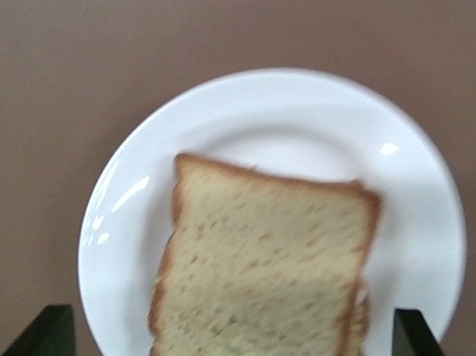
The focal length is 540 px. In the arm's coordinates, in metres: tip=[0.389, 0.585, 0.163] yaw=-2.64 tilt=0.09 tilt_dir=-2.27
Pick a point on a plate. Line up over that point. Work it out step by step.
Plate: at (306, 123)
Spot straight below the gripper: (232, 214)
Gap right in the image ≈ 0.044 m
Gap up in the image ≈ 0.047 m
Image right, in the arm's axes = (cos(yaw), sin(yaw)) = (cos(-2.64), sin(-2.64)) = (-0.877, -0.481)
Image up, in the arm's axes = (-sin(yaw), cos(yaw)) = (0.481, -0.877)
Move = gap right × image right + gap up × image up = 0.044 × (-0.877, -0.481) + 0.047 × (0.481, -0.877) = (-0.016, -0.062) m
Goal = tip + move = (0.389, 0.585) + (-0.016, -0.062) = (0.373, 0.523) m
Length of the move = √((-0.016)² + (-0.062)²) = 0.064 m
Lined up already (within 0.02 m)? 0.064 ≥ 0.02, so no
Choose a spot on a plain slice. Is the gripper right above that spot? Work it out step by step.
Plain slice: at (265, 251)
Spot straight below the gripper: (232, 214)
Gap right in the image ≈ 0.017 m
Gap up in the image ≈ -0.021 m
Image right, in the arm's axes = (cos(yaw), sin(yaw)) = (cos(-2.64), sin(-2.64)) = (-0.877, -0.481)
Image up, in the arm's axes = (-sin(yaw), cos(yaw)) = (0.481, -0.877)
Move = gap right × image right + gap up × image up = 0.017 × (-0.877, -0.481) + (-0.021) × (0.481, -0.877) = (-0.025, 0.010) m
Goal = tip + move = (0.389, 0.585) + (-0.025, 0.010) = (0.364, 0.595) m
Length of the move = √((-0.025)² + 0.010²) = 0.027 m
Lined up (within 0.02 m)? 0.027 ≥ 0.02, so no
